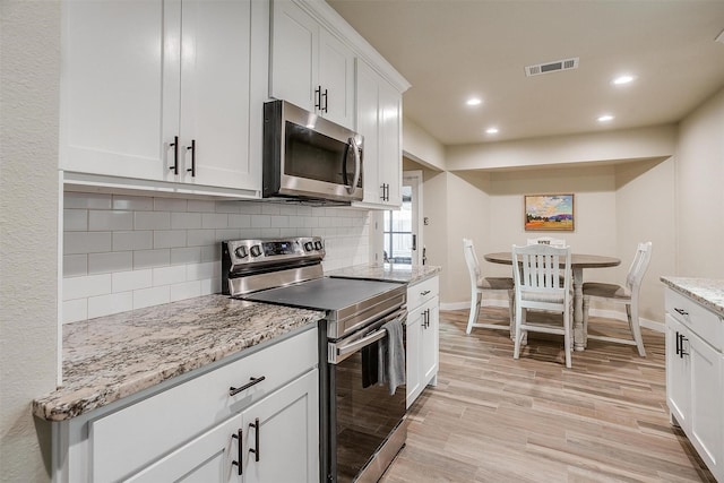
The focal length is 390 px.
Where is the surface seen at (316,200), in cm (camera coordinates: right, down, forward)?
(-24, -21, 202)

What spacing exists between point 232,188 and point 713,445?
232cm

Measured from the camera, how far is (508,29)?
2.34m

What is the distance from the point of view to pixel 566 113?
400 cm

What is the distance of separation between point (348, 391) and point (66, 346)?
0.97 metres

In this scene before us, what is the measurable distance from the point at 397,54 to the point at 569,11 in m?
1.06

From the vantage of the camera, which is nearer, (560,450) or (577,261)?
(560,450)

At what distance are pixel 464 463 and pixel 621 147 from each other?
429 cm

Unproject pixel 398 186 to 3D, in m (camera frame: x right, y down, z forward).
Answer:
(0.29, -0.44, 3.03)

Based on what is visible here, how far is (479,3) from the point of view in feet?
6.78

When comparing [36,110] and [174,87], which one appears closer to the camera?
[36,110]

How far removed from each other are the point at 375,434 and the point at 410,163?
445 cm

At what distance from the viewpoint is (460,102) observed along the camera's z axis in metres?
3.69

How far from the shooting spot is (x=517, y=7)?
210 cm

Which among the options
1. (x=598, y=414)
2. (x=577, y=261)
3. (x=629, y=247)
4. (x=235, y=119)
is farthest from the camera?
(x=629, y=247)

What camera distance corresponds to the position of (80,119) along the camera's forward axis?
102cm

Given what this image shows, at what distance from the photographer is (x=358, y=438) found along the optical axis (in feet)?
5.38

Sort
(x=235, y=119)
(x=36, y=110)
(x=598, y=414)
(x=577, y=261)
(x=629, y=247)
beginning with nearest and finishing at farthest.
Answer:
(x=36, y=110)
(x=235, y=119)
(x=598, y=414)
(x=577, y=261)
(x=629, y=247)

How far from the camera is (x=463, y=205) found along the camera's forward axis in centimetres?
571

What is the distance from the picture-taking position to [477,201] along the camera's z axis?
19.4 feet

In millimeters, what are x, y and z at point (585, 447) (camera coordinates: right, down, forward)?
(1261, 1162, 2178)

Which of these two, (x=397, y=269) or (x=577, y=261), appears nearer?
(x=397, y=269)

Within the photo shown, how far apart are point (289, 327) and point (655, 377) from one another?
3.36 m
